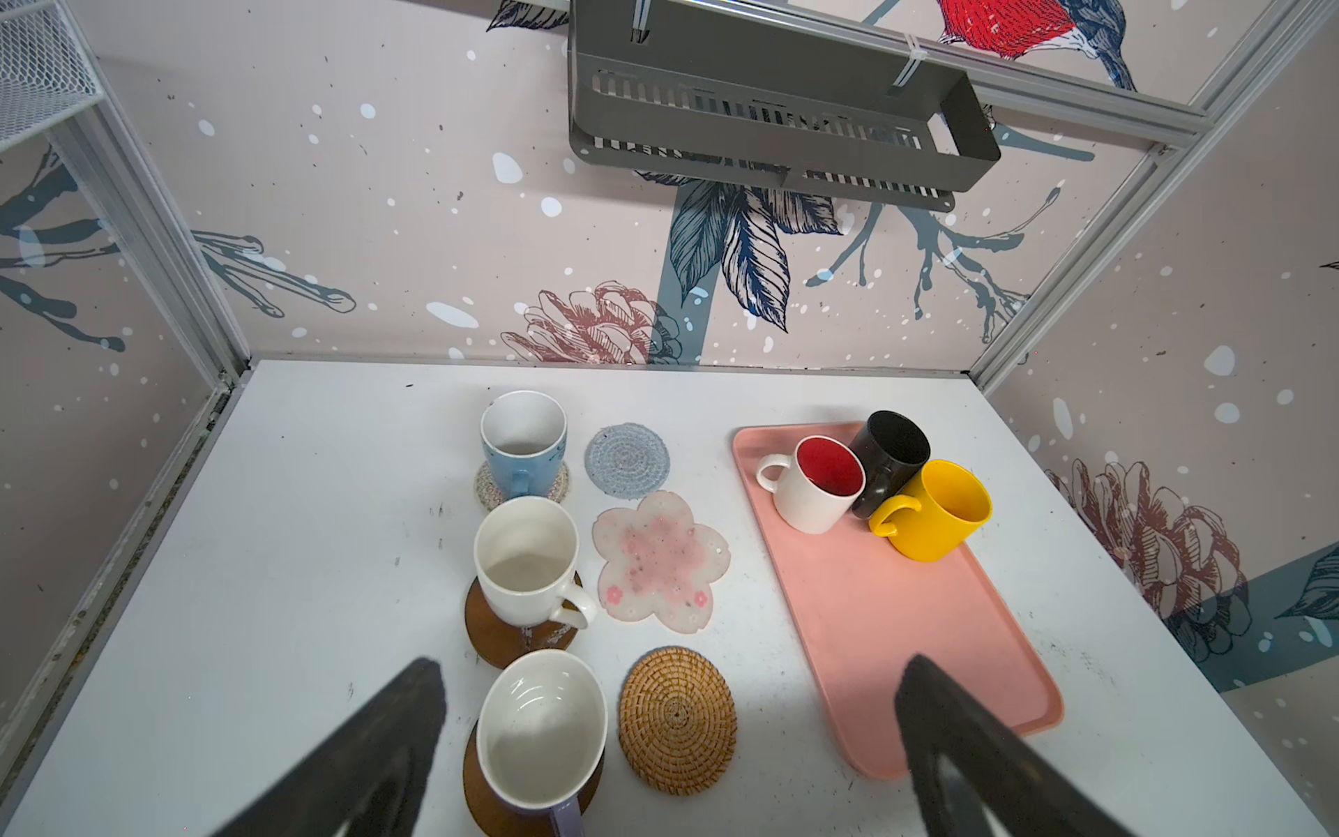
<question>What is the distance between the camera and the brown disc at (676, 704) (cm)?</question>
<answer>I'd say 42.4 cm.</answer>
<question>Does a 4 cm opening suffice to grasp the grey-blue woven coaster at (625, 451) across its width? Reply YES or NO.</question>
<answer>NO</answer>
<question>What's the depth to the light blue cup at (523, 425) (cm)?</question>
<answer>49.7 cm or so.</answer>
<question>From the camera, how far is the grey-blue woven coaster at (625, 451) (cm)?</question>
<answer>59.8 cm.</answer>
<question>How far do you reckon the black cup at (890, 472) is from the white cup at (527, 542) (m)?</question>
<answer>roughly 0.413 m</answer>
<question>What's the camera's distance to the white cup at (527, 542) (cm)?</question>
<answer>The depth is 43.5 cm.</answer>
